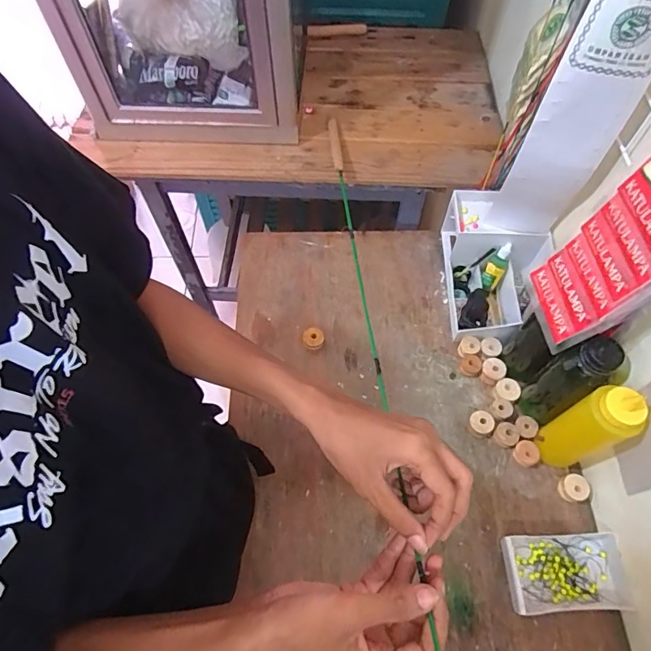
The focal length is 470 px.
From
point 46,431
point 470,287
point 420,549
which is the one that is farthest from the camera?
point 470,287

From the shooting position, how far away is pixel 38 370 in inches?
10.39

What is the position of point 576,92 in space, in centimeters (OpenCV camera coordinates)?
(26.8, -24.9, 49.8)

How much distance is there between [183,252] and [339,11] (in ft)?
1.982

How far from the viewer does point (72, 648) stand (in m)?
0.338

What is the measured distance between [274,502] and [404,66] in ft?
2.760

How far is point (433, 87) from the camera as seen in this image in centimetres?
90.4

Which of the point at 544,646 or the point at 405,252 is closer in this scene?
the point at 544,646

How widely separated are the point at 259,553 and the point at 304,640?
0.294 m

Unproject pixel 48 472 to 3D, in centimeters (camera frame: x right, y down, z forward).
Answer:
(-15.5, 8.3, 26.1)

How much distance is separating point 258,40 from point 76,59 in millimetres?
289

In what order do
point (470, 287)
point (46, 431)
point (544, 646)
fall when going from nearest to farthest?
point (46, 431) < point (544, 646) < point (470, 287)

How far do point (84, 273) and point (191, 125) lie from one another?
0.580 meters

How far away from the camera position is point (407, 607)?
323 millimetres

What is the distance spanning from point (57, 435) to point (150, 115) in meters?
0.683

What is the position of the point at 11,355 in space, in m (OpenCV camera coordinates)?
(-0.165, 0.016, 0.246)

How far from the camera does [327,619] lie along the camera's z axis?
0.319 meters

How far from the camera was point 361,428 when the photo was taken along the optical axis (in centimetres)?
36.6

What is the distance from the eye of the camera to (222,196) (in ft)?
4.586

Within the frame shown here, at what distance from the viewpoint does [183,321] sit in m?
0.433

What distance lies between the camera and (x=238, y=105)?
775mm

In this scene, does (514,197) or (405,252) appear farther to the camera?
(405,252)

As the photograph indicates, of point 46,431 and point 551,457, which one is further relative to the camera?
point 551,457
